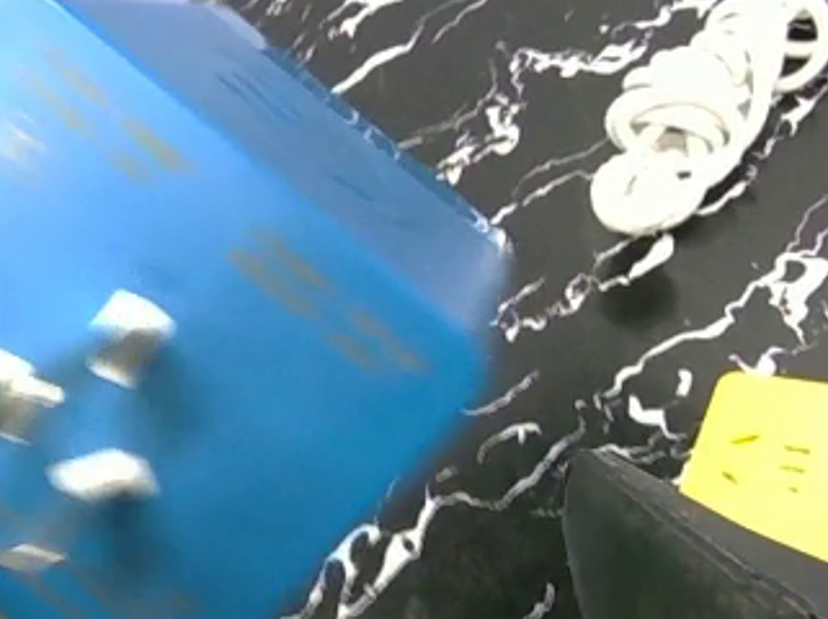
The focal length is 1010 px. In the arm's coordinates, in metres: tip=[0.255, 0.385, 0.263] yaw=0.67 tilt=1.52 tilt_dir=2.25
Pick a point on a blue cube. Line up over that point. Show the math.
Blue cube: at (101, 153)
Where the gripper would land: (269, 477)
Error right in the image ≈ 0.006 m, ignoring height (the point only appears left of the landing spot because of the viewpoint)
Error up in the image ≈ -0.004 m
Image right, in the arm's axes = (cos(yaw), sin(yaw)) = (cos(0.67), sin(0.67)) = (0.784, 0.621)
Image up, in the arm's axes = (-sin(yaw), cos(yaw)) = (-0.621, 0.784)
Move = error right × image right + error up × image up = 0.006 × (0.784, 0.621) + (-0.004) × (-0.621, 0.784) = (0.007, 0.001) m
Target = tip + move = (0.255, 0.385) + (0.007, 0.001) = (0.262, 0.386) m
Length of the move = √(0.007² + 0.001²) = 0.007 m
Lined up before the move (within 0.02 m)? 0.007 < 0.02, so yes
